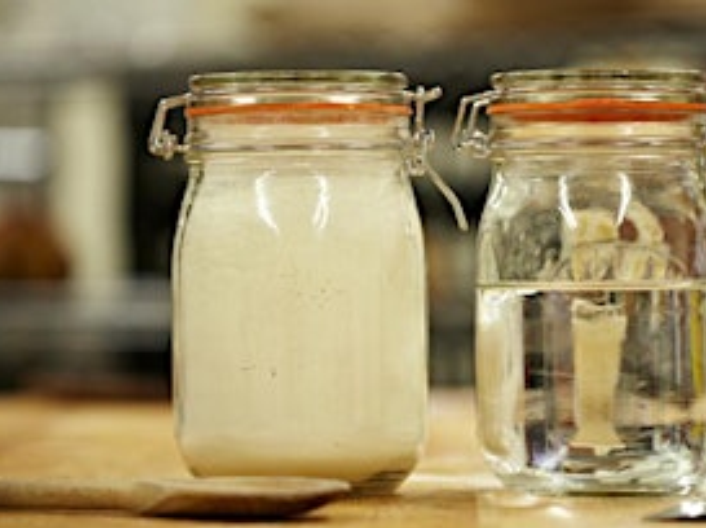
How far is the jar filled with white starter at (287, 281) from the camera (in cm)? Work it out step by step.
Edges: (311, 69), (311, 478)
Real size: about 17.0 cm
Size in the image = 478 - 69 = 409 px
Focal length: about 2810 px
Depth = focal length * real size / size in the image = 2810 * 17.0 / 409 = 116.8 cm
